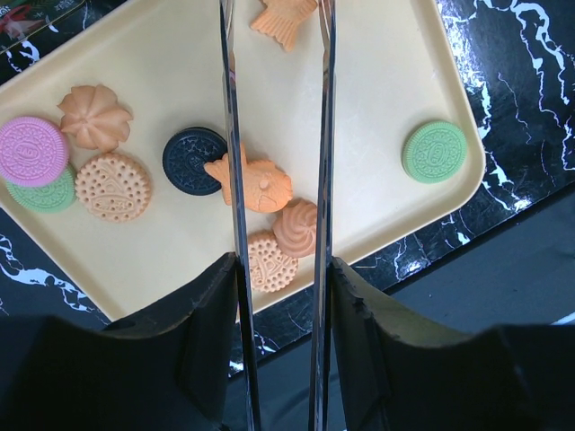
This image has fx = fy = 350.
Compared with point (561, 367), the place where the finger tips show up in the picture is higher.
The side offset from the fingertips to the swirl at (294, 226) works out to 0.2 in right.
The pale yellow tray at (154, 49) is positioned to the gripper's left.
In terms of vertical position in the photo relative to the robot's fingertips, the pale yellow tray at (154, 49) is further up.
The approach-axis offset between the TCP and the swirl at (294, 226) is 2.9 in.
